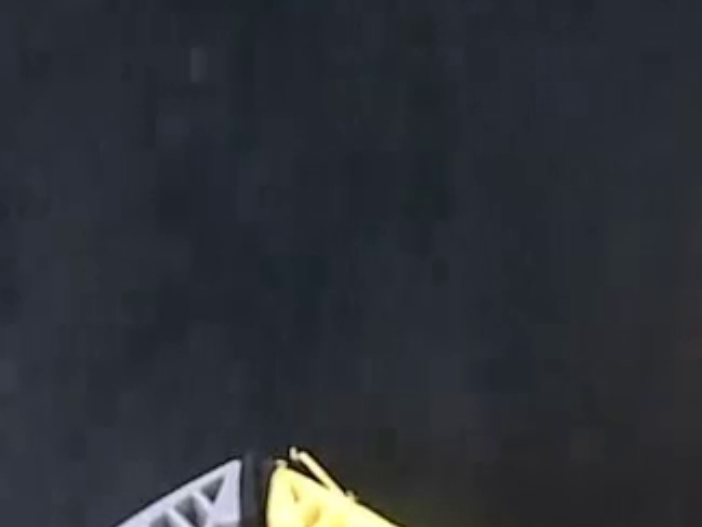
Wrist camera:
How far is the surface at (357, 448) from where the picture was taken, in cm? 14.7 cm
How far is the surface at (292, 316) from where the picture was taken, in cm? 15.3 cm
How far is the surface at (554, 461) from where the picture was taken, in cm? 14.7 cm
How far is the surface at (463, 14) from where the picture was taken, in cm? 17.2 cm
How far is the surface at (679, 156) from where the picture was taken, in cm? 16.4 cm
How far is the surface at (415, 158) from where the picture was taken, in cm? 16.3 cm
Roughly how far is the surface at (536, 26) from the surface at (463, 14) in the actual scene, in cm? 1.3 cm
